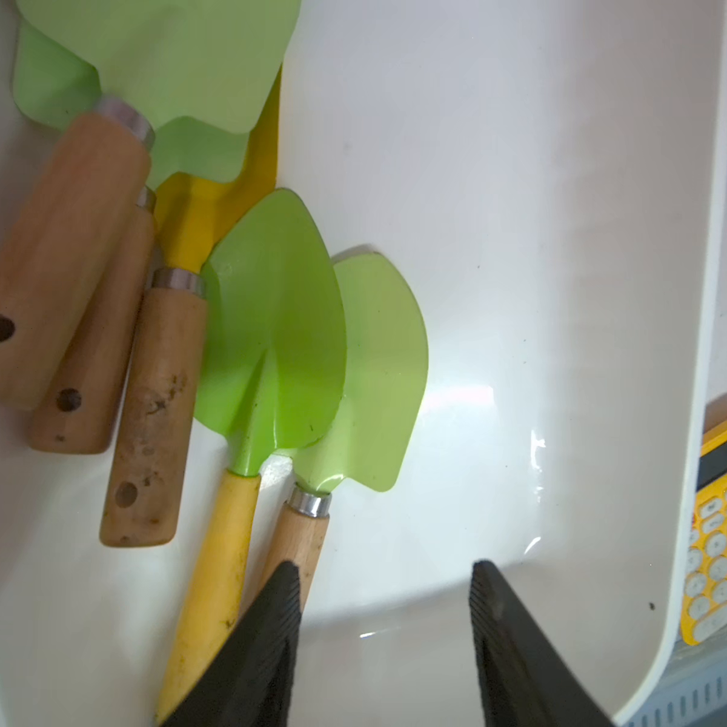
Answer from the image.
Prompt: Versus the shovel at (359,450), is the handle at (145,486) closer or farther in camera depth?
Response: closer

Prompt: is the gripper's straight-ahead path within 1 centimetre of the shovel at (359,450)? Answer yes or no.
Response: no

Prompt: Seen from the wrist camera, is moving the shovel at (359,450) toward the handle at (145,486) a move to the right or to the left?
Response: left

